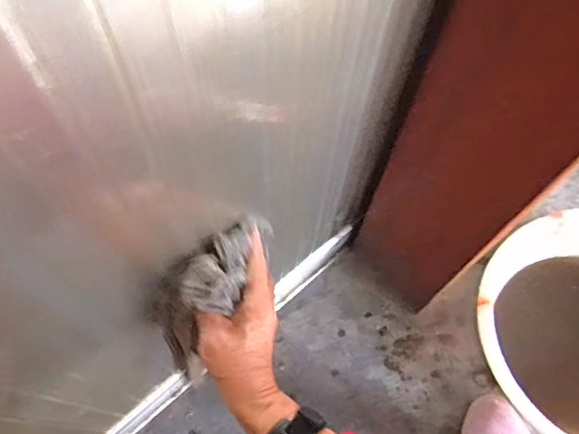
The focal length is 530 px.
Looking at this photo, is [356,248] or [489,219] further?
[356,248]

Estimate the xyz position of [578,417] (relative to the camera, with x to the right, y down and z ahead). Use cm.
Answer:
(47.5, 33.6, 89.3)

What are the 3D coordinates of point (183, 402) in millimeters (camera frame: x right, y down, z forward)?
(-156, 275, 750)

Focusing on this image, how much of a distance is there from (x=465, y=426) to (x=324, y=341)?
22.7 centimetres

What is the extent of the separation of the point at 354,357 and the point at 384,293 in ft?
0.367

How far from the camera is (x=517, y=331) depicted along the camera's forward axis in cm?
94.1

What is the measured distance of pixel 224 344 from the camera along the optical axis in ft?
1.354

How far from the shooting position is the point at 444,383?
0.787 meters

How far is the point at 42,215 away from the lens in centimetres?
53.3

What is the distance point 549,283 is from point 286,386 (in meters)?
0.470

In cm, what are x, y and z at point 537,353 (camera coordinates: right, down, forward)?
(42.2, 23.8, 92.8)

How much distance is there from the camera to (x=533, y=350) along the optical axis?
3.055 feet

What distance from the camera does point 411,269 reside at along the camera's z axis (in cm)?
72.6

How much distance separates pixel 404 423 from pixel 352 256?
26.1 cm

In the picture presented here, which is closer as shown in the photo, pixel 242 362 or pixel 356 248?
pixel 242 362

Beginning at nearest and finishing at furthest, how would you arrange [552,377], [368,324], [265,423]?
[265,423], [368,324], [552,377]

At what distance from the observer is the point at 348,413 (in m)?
0.769

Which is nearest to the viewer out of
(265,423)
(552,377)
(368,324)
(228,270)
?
(265,423)

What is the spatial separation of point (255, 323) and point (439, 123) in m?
0.261

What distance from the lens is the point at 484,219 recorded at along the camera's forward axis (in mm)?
615

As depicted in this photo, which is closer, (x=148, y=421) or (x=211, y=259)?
(x=211, y=259)

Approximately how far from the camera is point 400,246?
713 mm

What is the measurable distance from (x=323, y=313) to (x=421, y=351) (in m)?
0.157
